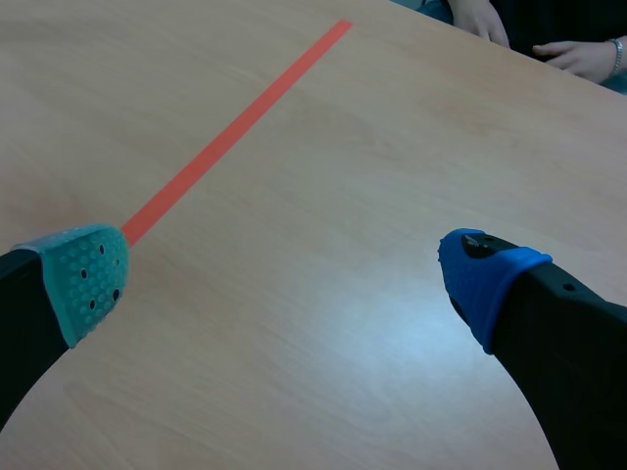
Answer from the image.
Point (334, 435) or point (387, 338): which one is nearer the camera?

Point (334, 435).

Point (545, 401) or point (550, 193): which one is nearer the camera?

Point (545, 401).

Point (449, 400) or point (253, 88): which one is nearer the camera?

Point (449, 400).

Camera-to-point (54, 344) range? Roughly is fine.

Depth: 9 cm.

